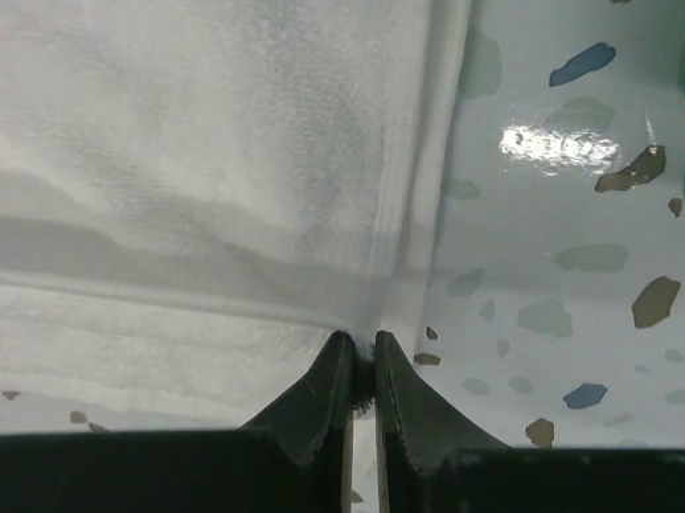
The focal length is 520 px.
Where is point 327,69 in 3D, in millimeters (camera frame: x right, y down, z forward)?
(-4, -49, 140)

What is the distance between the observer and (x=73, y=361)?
0.222 metres

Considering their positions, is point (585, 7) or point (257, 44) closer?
point (585, 7)

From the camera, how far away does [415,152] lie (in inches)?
5.83

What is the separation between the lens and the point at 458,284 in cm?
16.9

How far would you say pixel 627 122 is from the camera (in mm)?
134

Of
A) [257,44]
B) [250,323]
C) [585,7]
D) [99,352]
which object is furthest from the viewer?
[99,352]

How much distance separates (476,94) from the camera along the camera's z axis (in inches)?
5.41

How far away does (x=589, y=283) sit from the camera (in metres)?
0.160

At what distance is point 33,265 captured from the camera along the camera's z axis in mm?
198

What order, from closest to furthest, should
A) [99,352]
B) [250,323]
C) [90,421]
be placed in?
[250,323] → [99,352] → [90,421]

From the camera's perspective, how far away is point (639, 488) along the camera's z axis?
30mm

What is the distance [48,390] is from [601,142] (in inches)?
9.53

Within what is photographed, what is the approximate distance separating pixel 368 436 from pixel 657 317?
0.123 metres

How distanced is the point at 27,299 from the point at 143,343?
0.048 meters

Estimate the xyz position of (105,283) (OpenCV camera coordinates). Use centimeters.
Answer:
(-8.8, 1.0, 19.6)

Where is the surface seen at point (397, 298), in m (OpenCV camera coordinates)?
(0.019, 0.014, 0.175)

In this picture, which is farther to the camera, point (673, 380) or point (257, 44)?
point (673, 380)

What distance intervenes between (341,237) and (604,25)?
9.1 cm

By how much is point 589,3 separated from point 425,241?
0.076 meters

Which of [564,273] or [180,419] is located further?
[180,419]

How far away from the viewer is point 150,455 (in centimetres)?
3.3

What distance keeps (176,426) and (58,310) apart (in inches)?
2.84
